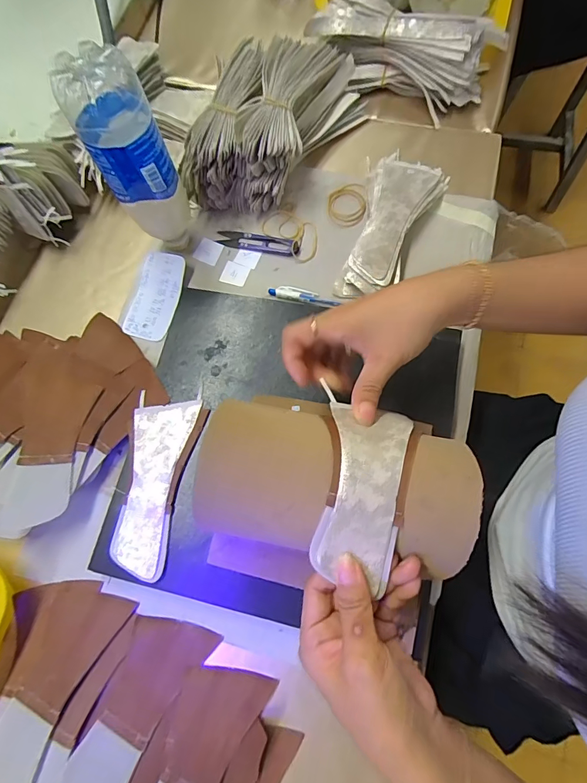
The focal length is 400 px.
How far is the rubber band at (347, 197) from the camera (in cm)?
49.4
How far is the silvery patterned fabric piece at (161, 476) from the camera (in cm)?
38.5
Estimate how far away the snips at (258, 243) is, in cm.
48.0
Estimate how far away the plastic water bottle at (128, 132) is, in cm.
39.2
